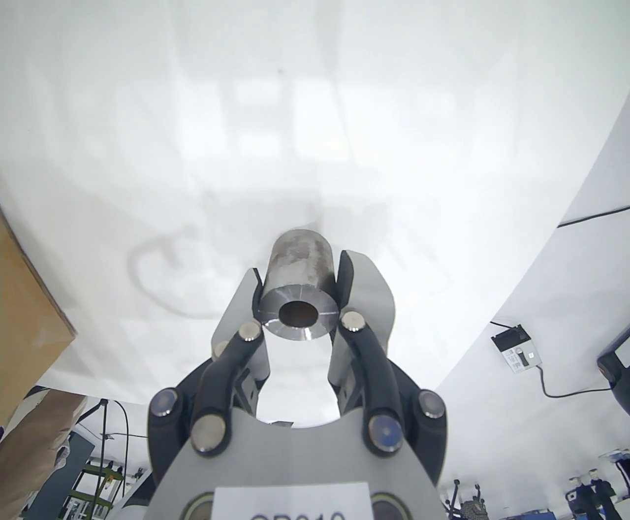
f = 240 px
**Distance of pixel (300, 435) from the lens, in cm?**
I'd estimate 5.9 cm.

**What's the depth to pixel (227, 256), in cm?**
Maybe 15.8 cm.

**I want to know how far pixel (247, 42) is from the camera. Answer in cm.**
About 9.3 cm.

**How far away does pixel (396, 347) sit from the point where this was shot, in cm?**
It's 20.5 cm away.

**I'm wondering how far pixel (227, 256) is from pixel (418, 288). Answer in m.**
It's about 0.133 m.

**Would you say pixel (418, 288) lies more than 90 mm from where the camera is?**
yes

